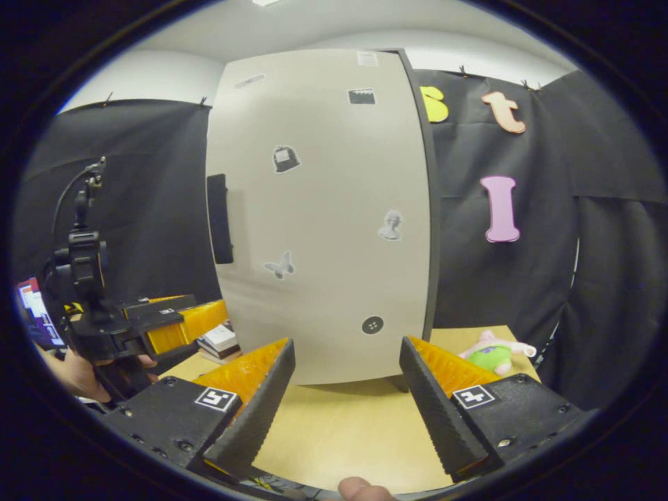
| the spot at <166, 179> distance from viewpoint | 733 millimetres. |
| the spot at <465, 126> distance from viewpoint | 664 millimetres. |
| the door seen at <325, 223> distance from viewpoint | 300 millimetres. |
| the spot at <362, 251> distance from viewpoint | 315 millimetres. |
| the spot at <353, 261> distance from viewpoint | 315 millimetres. |
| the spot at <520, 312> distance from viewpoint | 682 millimetres. |
